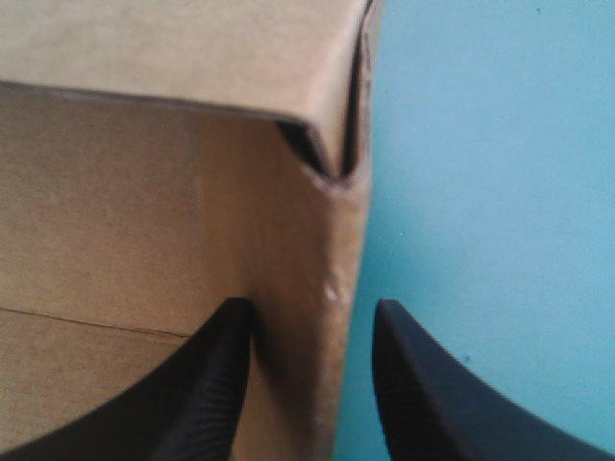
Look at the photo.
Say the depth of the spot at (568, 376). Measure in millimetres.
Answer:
Maybe 225 millimetres.
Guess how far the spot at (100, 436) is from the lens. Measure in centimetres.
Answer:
I'd say 6.4 centimetres.
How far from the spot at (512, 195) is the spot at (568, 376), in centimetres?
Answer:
8.9 centimetres
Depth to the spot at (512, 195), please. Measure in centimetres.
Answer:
Roughly 22.7 centimetres from the viewpoint.
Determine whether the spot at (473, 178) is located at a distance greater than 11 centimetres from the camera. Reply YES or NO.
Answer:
YES.
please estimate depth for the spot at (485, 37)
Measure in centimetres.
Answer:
That's 22.8 centimetres.
